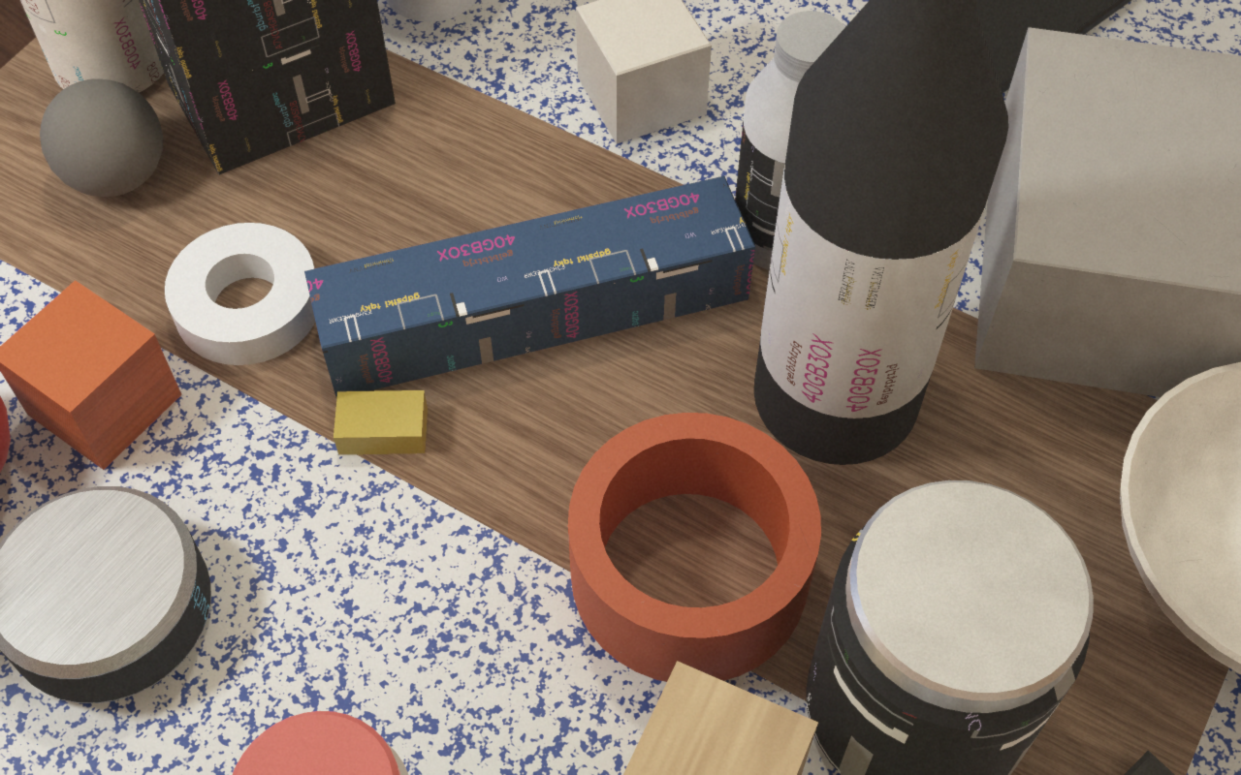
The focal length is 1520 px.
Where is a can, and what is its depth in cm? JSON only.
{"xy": [101, 594], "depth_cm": 60.3}
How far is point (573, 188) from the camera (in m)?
0.760
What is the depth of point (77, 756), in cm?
60.3
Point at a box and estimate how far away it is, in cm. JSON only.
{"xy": [530, 285], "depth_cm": 67.5}
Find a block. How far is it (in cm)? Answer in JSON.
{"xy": [88, 374], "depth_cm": 64.2}
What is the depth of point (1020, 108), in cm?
68.8
